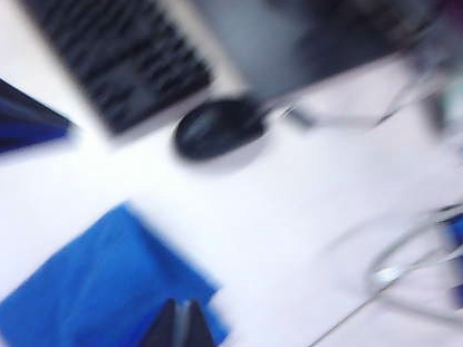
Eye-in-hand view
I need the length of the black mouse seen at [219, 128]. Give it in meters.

It's 0.105 m long.

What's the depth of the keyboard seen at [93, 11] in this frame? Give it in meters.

The camera is 0.602 m from the keyboard seen at [93, 11].

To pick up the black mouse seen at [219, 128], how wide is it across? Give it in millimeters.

About 61 mm, judging by the image.

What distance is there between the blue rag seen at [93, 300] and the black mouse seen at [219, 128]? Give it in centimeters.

Just about 21.2 cm.

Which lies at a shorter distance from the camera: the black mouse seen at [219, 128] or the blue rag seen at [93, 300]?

Closer: the blue rag

